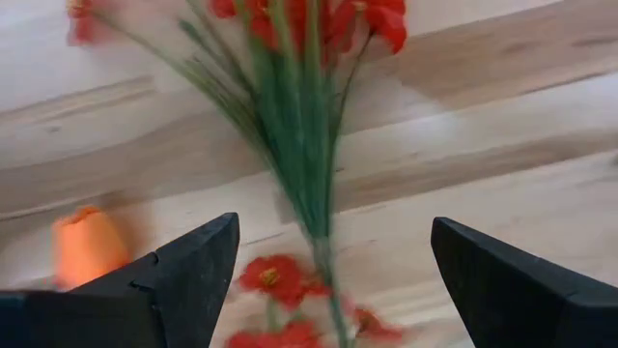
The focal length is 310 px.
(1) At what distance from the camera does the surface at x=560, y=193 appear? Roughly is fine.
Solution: 8 inches
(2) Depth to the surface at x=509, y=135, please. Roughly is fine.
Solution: 7 inches
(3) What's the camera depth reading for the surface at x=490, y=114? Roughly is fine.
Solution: 7 inches
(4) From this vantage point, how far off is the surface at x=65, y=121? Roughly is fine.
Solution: 7 inches
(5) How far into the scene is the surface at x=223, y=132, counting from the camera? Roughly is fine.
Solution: 7 inches
